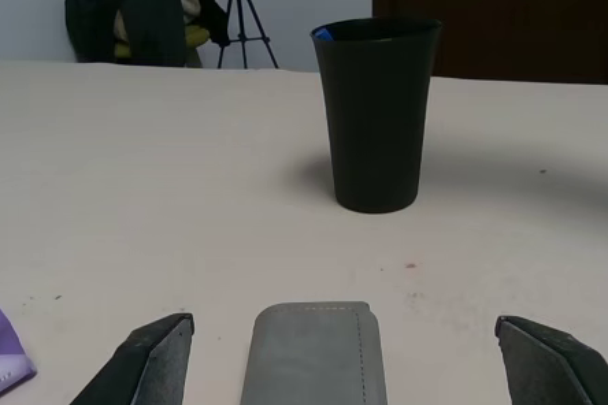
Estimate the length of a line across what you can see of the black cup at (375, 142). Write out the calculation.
Physical span: about 13.3 cm
Endpoints: (375, 18), (375, 212)
Span in pixels = 212 - 18 = 194 px
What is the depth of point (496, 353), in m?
0.25
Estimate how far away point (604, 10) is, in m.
1.83
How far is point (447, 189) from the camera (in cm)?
39.4
